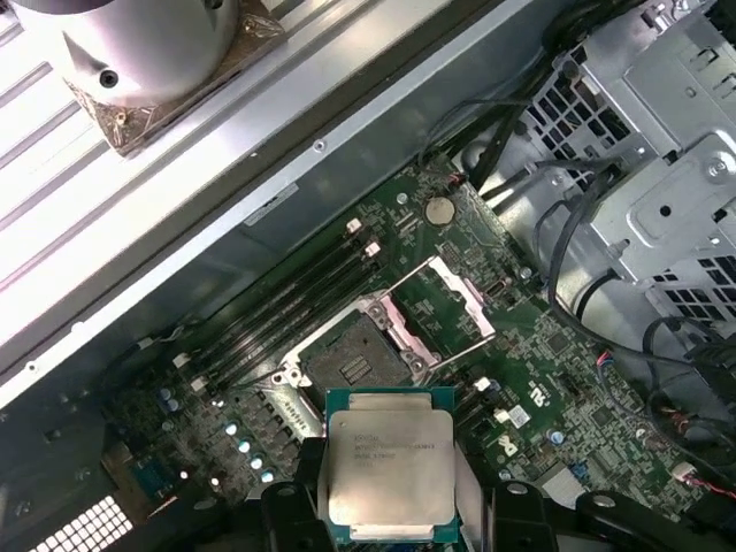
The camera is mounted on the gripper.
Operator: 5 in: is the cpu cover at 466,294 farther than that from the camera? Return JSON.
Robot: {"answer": true}
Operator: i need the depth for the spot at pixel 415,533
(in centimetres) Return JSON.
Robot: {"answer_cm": 15.3}
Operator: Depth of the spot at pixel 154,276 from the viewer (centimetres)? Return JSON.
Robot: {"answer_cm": 17.3}
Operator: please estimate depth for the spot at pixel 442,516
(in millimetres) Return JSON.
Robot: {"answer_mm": 153}
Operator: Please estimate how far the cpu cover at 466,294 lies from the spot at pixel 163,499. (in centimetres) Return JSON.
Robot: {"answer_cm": 24.6}
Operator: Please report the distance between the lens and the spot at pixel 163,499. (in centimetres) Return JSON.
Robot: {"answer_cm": 30.2}
